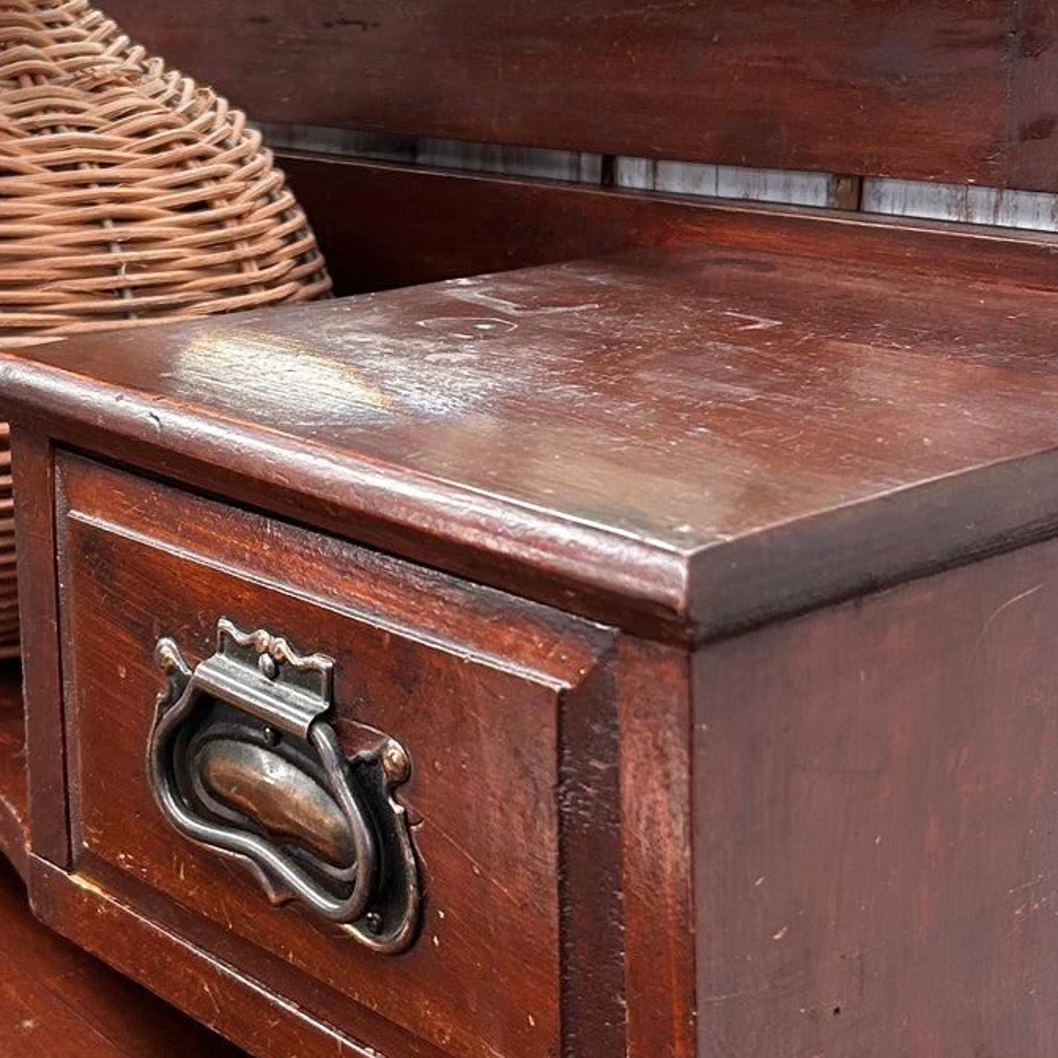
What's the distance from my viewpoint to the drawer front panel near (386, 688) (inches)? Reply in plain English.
The camera is separated from the drawer front panel near (386, 688) by 26.9in.
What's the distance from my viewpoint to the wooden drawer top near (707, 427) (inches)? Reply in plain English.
The camera is separated from the wooden drawer top near (707, 427) by 27.3in.
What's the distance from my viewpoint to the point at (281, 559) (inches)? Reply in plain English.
The camera is separated from the point at (281, 559) by 27.9in.
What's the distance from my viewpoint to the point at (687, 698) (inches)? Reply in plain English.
The camera is separated from the point at (687, 698) by 24.0in.
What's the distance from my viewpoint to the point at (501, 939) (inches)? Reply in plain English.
The camera is separated from the point at (501, 939) by 26.3in.
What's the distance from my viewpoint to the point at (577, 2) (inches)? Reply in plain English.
The camera is separated from the point at (577, 2) by 39.2in.
